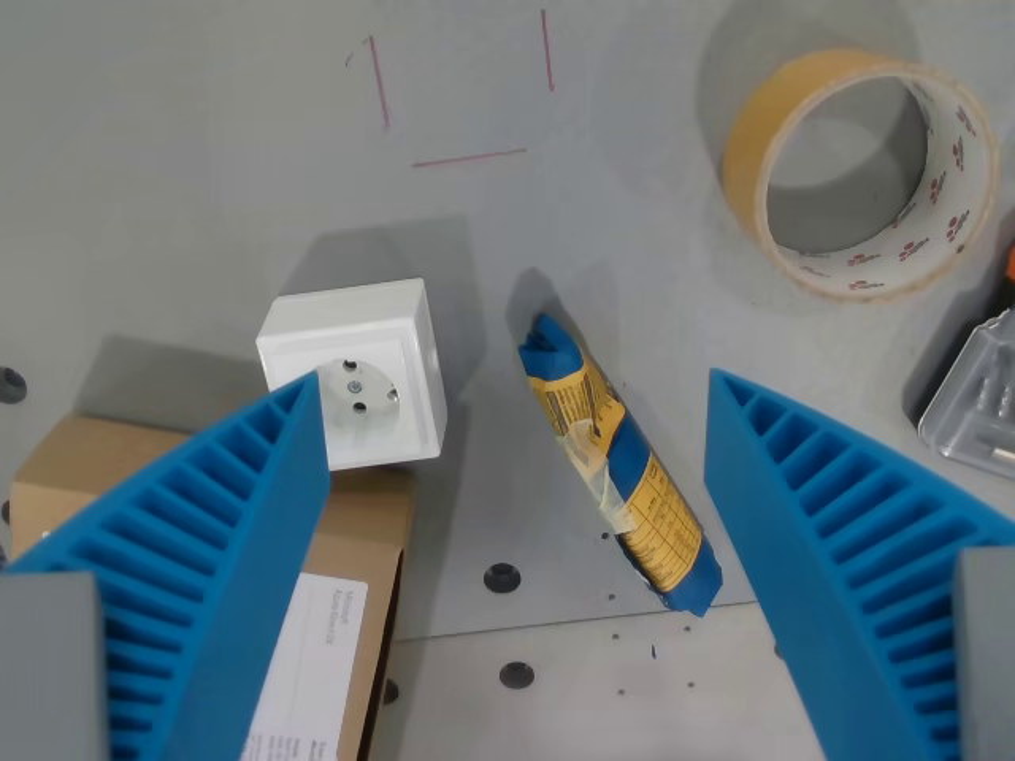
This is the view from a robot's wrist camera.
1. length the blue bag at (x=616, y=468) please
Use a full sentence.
The longest visible dimension of the blue bag at (x=616, y=468) is 15.1 cm.
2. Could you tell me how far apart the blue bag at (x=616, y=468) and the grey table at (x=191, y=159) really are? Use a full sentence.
The distance from the blue bag at (x=616, y=468) to the grey table at (x=191, y=159) is 21.1 cm.
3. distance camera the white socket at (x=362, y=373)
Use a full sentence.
Measured from the camera, the white socket at (x=362, y=373) is 37.9 cm away.
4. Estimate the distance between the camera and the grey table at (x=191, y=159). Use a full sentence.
The grey table at (x=191, y=159) is at a depth of 37.5 cm.
